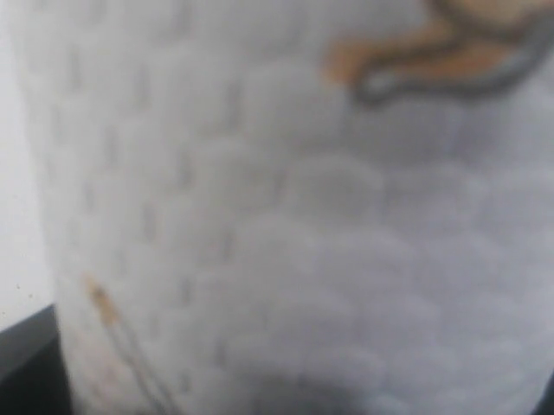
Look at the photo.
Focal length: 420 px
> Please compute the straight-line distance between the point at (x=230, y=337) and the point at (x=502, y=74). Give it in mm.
About 45 millimeters
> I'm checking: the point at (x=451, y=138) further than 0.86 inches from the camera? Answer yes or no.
Yes
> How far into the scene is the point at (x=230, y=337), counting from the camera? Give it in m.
About 0.055 meters
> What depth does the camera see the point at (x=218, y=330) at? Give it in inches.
About 2.2 inches
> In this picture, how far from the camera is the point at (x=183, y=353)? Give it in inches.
About 2.3 inches
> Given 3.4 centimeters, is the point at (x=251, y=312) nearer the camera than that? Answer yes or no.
No
